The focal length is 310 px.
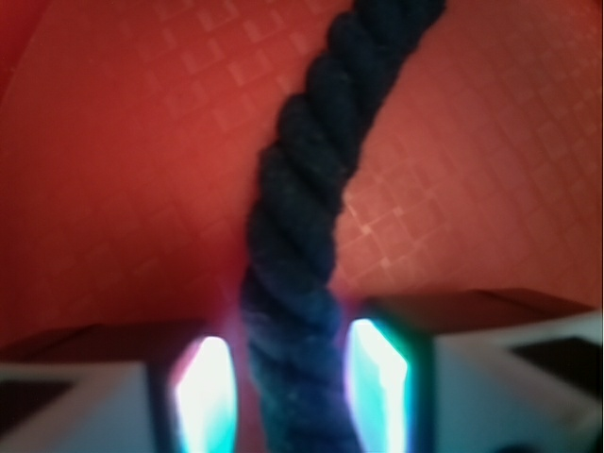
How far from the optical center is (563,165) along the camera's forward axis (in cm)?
7.4

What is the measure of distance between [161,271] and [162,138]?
0.030m

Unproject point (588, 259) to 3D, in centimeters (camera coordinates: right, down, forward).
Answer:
(7.8, 0.7, 7.3)

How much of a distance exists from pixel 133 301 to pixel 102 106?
45 millimetres

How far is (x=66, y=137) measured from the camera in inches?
2.69

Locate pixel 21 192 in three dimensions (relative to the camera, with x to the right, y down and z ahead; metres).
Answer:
(-0.061, -0.009, 0.067)

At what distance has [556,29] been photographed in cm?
7.7

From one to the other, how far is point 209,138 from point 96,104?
2.8cm

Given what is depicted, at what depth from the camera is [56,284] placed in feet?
0.215

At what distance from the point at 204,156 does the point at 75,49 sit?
1.67 inches

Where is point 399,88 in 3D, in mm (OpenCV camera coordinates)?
(27, -34, 73)

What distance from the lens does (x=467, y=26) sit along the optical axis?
0.075 metres

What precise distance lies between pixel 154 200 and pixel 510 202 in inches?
3.29

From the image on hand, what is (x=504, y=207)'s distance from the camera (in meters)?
0.072

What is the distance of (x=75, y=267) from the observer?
2.61 inches

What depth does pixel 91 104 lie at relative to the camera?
6.9 cm

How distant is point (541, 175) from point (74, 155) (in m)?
0.112

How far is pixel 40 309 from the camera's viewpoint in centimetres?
6.5
